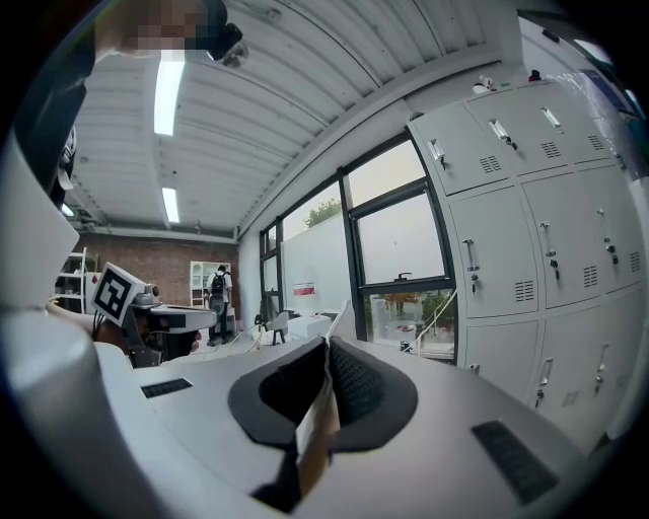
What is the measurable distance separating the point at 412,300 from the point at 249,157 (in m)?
2.705

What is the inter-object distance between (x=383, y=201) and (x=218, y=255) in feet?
14.126

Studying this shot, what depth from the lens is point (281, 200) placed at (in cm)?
256.3

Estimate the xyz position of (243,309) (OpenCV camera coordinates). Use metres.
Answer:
(-2.192, 1.283, 3.634)

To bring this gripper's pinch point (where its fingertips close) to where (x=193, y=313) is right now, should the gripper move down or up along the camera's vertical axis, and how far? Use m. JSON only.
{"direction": "down", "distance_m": 0.026}

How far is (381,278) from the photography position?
1.484 metres

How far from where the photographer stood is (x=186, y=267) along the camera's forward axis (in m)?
3.150

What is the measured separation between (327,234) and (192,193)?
269.8 centimetres

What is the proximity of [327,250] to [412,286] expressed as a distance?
1.173 meters

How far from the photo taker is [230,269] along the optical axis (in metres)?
3.883

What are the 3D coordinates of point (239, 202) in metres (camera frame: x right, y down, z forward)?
(-1.850, -1.241, 2.866)

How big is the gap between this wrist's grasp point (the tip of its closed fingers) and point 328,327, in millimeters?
1344

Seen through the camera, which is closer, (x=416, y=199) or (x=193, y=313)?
(x=193, y=313)

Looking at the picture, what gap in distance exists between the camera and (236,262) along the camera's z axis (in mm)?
4047

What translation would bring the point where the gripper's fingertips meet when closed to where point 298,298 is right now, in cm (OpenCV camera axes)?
(-25.0, 28.4, 122.8)

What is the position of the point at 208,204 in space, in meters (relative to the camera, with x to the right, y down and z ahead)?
(-2.514, -1.198, 2.652)

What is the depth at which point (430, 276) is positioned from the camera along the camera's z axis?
1.151m

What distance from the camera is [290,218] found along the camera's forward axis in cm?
287.6

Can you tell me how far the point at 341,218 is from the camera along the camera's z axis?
191.7 cm

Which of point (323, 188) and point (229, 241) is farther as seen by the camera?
point (229, 241)

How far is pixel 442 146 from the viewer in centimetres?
47.0

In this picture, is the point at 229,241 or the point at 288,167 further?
the point at 229,241

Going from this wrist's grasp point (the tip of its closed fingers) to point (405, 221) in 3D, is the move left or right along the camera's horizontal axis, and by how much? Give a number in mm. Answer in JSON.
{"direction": "right", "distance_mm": 732}

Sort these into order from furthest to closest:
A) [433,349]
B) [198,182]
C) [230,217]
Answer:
[230,217]
[198,182]
[433,349]

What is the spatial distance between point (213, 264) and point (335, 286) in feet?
11.422

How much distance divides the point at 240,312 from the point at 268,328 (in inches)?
91.38

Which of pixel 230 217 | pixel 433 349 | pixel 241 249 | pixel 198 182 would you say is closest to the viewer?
pixel 433 349
